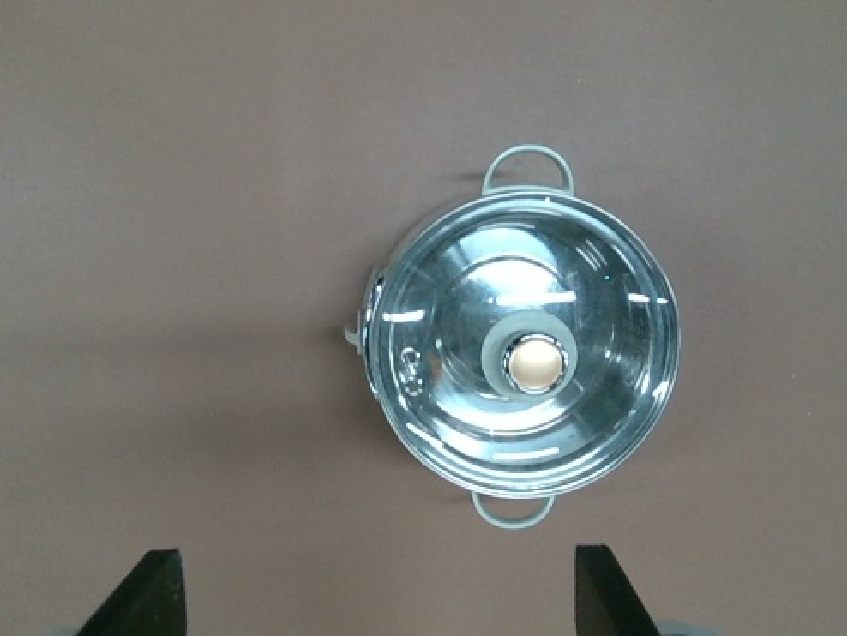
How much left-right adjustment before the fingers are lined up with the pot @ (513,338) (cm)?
right: 7.6 centimetres
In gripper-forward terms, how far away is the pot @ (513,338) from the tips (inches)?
12.0 inches
